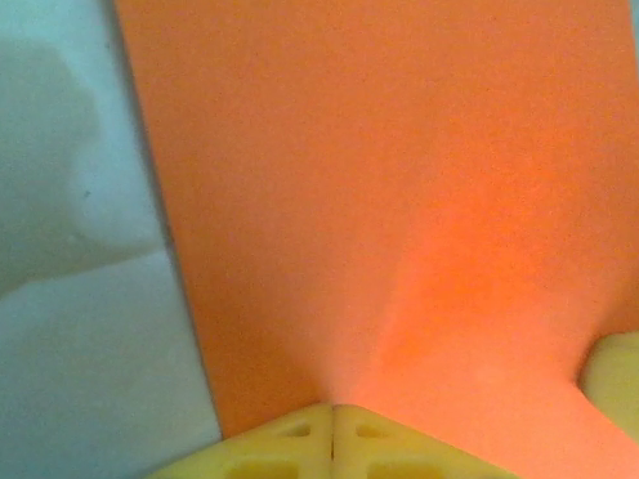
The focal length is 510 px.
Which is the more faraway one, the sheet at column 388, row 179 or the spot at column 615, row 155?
The spot at column 615, row 155 sits farther back.

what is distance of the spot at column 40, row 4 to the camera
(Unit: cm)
Around 4.5 cm.

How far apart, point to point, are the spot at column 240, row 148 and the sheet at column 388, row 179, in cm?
About 2.7 cm, straight-line.

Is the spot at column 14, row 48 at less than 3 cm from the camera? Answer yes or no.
no

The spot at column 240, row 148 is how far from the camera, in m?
That's 0.063 m.

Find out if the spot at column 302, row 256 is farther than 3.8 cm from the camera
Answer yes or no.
yes

